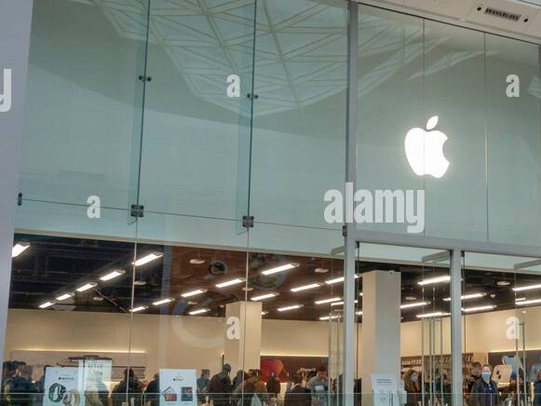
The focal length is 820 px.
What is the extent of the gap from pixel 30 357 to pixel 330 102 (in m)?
6.55

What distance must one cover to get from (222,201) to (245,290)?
1511 millimetres

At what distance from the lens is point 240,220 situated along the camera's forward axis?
13638 mm

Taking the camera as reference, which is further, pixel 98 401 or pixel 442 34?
pixel 442 34

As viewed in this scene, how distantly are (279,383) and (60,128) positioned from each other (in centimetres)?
515

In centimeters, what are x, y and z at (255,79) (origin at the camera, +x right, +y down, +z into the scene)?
(-23, -210, 1433)

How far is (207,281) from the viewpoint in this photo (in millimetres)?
13181

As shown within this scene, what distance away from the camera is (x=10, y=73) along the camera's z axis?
1240cm

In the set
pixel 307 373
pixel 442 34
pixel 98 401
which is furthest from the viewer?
pixel 442 34

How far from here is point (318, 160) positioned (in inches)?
566

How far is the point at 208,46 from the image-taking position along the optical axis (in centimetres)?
1414

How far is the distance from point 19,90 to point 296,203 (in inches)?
182

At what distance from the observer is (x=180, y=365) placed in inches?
499

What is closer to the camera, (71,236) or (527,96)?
(71,236)

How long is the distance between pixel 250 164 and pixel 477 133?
487cm

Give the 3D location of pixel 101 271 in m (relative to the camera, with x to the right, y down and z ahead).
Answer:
(-2.51, 1.04, 12.66)

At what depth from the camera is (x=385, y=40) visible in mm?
15393

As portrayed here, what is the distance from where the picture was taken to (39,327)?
39.3ft

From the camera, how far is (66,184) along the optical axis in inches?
502

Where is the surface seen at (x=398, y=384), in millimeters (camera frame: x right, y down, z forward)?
(2255, 3186, 14102)

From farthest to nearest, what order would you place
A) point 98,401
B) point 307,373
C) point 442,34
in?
1. point 442,34
2. point 307,373
3. point 98,401

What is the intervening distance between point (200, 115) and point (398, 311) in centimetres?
482

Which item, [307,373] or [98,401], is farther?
[307,373]
